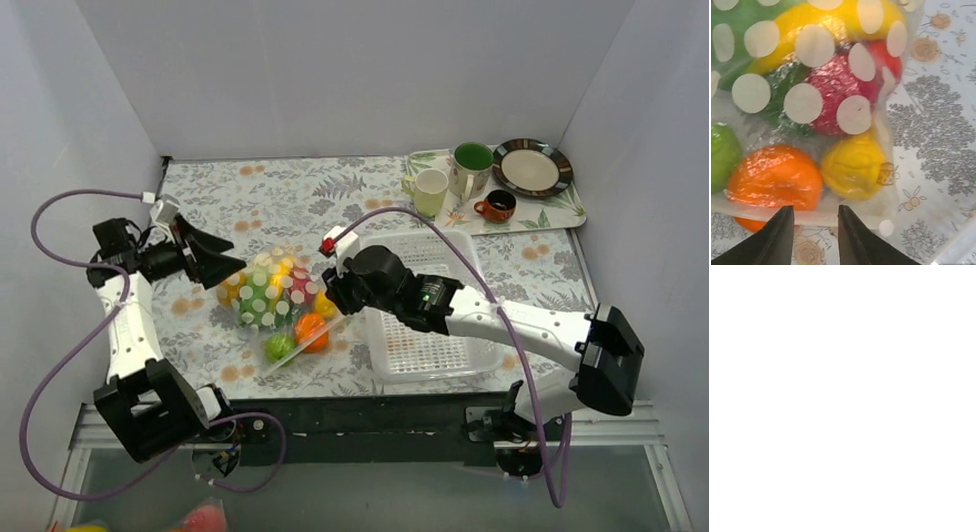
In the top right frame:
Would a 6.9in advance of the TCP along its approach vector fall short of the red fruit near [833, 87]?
No.
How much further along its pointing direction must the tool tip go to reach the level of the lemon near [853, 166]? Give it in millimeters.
92mm.
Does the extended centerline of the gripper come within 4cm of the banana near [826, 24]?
Yes.
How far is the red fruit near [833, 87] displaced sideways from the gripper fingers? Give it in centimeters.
Right by 1.3cm.
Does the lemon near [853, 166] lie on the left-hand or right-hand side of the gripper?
Right.
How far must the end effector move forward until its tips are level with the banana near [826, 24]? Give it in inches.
5.8in.
